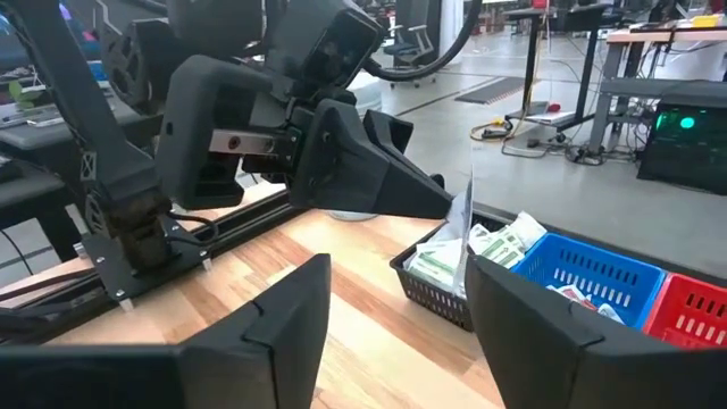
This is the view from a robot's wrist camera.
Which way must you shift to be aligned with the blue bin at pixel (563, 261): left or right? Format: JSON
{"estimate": "right"}
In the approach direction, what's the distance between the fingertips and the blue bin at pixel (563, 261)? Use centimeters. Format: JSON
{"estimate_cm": 27.0}
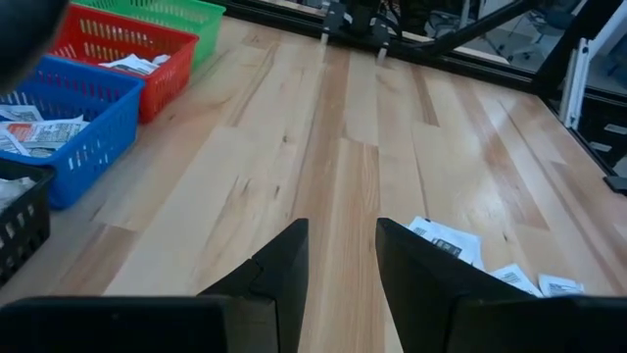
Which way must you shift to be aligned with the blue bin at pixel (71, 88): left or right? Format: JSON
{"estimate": "left"}
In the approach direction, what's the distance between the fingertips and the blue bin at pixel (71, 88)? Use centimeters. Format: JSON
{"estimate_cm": 18.0}
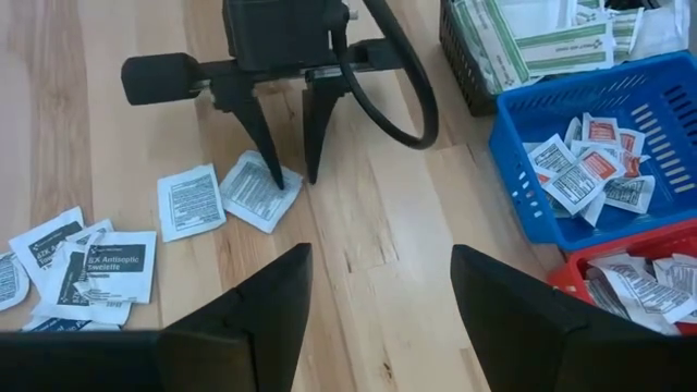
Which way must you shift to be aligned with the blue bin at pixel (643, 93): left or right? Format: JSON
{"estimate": "right"}
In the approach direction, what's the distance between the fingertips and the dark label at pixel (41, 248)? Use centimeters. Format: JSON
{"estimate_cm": 13.0}
